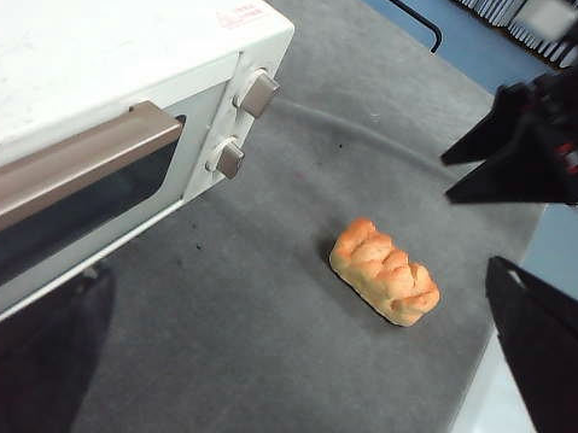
Do you need to move left to be aligned with the oven?

yes

Do you need to move left to be aligned with the orange bread?

no

in the cam frame, jaws up or down toward the oven

up

How far does the arm still need to advance before the fingertips are even with the oven? Measure in inches. Number only.

7.6

